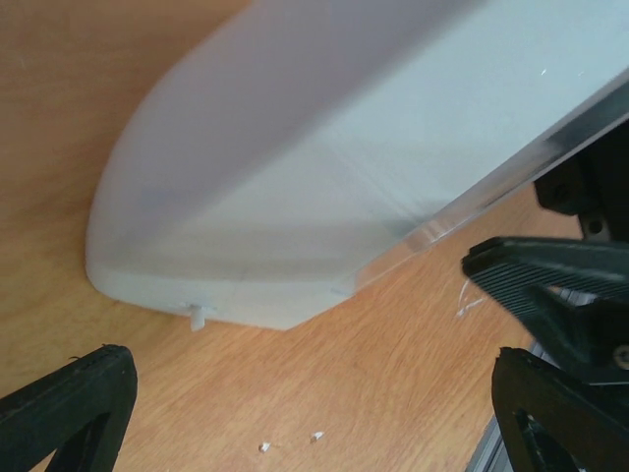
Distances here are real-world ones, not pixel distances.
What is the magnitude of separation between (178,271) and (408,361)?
18.0cm

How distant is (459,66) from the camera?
0.063m

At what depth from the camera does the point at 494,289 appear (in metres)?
0.101

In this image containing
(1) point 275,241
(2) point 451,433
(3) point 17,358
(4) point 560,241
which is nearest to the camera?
(4) point 560,241

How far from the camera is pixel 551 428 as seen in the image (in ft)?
0.234

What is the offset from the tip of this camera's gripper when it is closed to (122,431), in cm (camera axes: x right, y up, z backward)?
(-4.5, -1.2, 0.6)

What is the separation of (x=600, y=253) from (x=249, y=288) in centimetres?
10.8

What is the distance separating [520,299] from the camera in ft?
0.340

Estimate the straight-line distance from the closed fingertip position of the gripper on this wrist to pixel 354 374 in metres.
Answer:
0.144

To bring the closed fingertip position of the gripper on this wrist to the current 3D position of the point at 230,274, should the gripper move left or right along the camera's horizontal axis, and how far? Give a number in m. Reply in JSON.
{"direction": "left", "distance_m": 0.029}

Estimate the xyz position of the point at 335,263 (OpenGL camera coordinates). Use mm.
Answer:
(8, -10, -127)

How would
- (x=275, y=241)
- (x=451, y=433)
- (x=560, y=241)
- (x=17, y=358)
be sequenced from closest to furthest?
(x=560, y=241), (x=275, y=241), (x=17, y=358), (x=451, y=433)

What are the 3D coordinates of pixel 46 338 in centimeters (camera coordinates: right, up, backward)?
(-10.5, -4.2, -15.1)

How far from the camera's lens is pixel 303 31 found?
0.083m

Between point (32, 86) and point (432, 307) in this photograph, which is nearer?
point (32, 86)

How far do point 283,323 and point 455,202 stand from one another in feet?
0.402

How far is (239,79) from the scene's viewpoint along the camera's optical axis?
0.317 ft

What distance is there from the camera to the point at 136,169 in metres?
0.128

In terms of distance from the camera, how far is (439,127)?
75 mm

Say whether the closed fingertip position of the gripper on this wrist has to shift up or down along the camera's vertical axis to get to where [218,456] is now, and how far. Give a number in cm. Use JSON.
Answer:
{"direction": "down", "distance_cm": 6.8}

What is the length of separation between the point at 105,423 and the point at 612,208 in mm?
184

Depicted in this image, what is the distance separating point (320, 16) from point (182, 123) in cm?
5.3

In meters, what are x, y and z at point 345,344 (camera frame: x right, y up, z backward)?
(0.020, -0.067, -0.230)

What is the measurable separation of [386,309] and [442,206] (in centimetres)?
17.0

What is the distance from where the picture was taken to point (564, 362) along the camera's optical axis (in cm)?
12.3

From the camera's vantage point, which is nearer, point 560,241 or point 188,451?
point 560,241

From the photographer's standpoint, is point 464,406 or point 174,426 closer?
point 174,426
